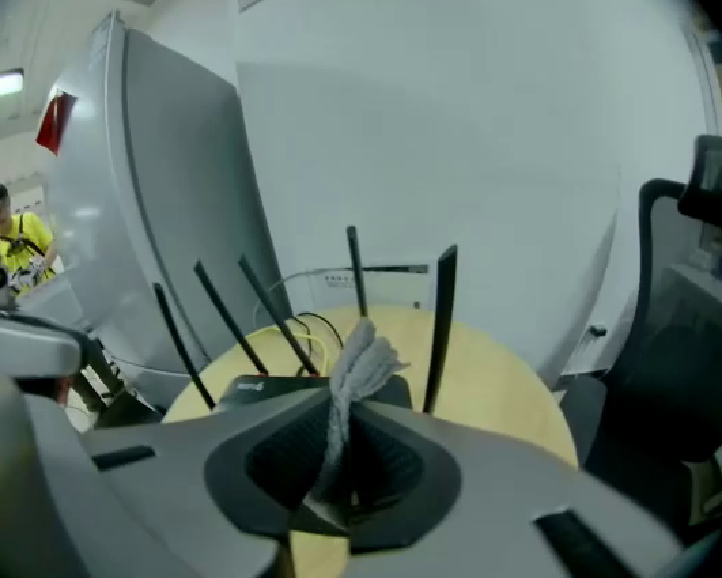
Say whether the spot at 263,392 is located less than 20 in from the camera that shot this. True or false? True.
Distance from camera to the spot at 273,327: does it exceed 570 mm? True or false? False.
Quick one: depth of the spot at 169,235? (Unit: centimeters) The spot at 169,235 sits about 30.8 cm away.
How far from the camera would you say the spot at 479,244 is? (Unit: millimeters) The spot at 479,244 sits about 424 mm away.
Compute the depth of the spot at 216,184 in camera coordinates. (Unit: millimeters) Looks like 453 mm.
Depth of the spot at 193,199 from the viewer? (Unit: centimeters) The depth is 37.2 cm.
